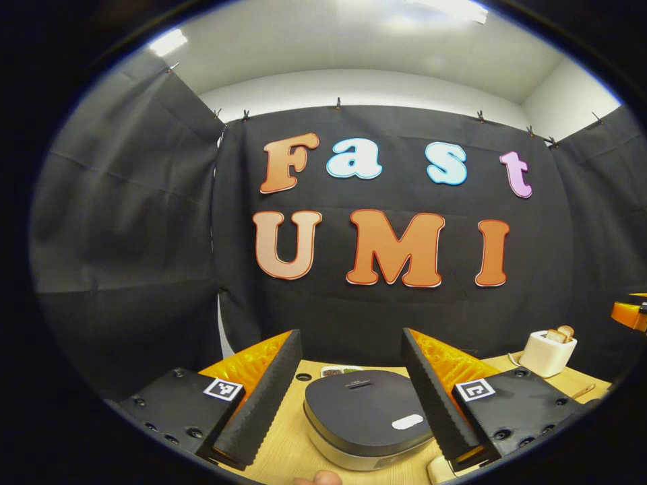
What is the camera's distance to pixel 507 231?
64.9cm

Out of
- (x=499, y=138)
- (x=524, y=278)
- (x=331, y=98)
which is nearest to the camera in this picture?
(x=524, y=278)

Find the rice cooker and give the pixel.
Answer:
[362,408]

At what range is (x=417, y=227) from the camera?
2.412 ft

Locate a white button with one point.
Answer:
(408, 422)

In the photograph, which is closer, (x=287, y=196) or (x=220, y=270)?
(x=287, y=196)

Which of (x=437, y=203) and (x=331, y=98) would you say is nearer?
(x=437, y=203)

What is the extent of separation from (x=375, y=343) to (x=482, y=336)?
47.0 cm

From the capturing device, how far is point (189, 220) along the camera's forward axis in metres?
0.854

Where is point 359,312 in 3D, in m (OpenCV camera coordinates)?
(0.132, 0.301, 0.769)

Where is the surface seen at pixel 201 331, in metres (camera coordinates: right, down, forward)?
(-0.580, 0.455, 0.805)

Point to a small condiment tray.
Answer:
(339, 370)

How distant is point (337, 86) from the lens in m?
0.950

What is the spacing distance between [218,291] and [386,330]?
0.818m

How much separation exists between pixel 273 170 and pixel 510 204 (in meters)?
1.084

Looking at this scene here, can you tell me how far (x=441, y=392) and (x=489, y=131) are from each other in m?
1.222

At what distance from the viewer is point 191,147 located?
82.8 cm

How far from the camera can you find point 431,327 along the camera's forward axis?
0.698m

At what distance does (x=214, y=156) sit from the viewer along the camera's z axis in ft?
3.387

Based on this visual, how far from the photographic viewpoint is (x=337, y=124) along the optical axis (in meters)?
0.900
